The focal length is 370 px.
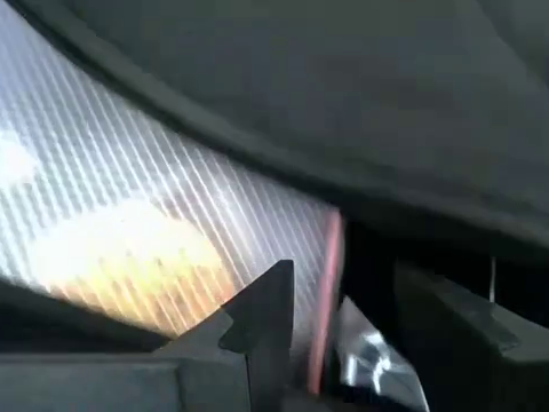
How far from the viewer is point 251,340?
61 millimetres

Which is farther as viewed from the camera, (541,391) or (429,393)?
(429,393)

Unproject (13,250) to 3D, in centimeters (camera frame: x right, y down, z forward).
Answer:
(-7.8, 1.3, 11.8)

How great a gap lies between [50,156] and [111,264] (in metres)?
0.042

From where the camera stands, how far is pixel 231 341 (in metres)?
0.061

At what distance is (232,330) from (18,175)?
99 mm

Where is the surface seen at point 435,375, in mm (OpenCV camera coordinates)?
(35, 37, 77)

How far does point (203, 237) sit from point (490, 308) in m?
0.088

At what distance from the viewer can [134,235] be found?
0.123 meters

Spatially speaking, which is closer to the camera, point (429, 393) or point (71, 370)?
point (71, 370)

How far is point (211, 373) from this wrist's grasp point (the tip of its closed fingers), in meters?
0.072

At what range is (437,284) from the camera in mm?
81

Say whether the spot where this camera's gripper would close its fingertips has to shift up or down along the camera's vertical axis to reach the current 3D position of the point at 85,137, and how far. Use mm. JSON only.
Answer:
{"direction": "up", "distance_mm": 42}

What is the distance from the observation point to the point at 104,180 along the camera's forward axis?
0.127m

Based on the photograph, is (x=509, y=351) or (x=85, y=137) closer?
(x=509, y=351)

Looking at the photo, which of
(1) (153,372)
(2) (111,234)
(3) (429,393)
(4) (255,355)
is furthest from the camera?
(2) (111,234)

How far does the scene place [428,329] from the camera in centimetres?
7.9

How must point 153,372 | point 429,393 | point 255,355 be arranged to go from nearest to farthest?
point 153,372 → point 255,355 → point 429,393

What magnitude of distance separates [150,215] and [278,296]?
0.209ft

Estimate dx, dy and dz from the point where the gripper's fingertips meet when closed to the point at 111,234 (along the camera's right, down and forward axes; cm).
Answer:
(-7.2, -1.0, 1.5)

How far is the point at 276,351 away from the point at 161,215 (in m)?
0.068

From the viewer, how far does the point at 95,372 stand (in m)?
0.036

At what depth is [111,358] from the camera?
0.120 feet

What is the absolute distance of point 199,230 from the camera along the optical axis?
0.126 meters

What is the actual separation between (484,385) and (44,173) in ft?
0.440

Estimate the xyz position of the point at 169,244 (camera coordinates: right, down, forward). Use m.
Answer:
(-0.034, 0.013, 0.124)
